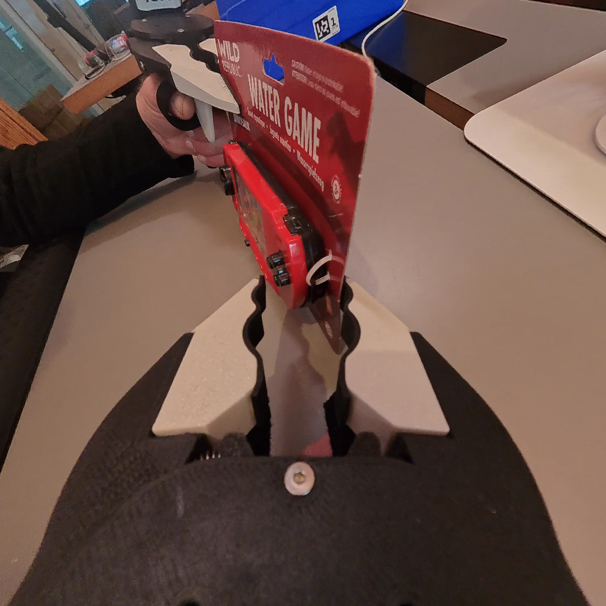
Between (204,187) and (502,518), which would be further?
(204,187)

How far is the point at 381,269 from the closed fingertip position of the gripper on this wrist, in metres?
0.075

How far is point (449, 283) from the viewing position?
6.76 inches

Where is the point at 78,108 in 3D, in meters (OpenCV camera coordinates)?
(-0.545, -0.473, 0.617)

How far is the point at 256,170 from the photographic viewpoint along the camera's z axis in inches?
6.46

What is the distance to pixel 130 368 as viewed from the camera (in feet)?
0.773

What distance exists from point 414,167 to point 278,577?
28.0cm

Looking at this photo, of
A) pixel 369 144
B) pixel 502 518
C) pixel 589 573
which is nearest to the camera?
pixel 502 518

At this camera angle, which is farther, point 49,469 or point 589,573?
point 49,469

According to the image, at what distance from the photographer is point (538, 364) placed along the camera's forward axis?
0.134m

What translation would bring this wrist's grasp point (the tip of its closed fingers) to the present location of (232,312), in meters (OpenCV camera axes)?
(-0.029, 0.019, -0.051)

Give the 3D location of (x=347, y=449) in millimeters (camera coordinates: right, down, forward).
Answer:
(26, 85, 147)

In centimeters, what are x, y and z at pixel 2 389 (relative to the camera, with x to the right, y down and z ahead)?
(-30.3, 8.8, 25.6)

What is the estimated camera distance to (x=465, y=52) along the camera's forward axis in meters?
0.296

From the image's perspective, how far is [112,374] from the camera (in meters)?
0.240

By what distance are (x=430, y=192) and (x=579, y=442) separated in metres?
0.186

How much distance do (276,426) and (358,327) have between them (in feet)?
0.352

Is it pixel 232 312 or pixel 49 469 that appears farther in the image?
pixel 49 469

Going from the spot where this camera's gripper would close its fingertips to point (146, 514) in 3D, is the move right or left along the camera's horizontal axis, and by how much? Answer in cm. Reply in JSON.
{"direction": "left", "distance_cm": 2.8}

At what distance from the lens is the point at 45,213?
36.1cm

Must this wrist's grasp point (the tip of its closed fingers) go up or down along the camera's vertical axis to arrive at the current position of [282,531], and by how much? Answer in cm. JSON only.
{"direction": "down", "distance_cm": 5.3}

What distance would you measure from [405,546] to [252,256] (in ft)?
0.781

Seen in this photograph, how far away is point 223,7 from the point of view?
0.484 meters

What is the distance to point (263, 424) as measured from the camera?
169mm

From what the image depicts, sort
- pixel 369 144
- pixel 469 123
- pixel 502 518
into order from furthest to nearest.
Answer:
pixel 369 144 > pixel 469 123 > pixel 502 518

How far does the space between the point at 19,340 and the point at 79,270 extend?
11.4cm

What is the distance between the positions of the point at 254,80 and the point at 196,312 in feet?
0.599
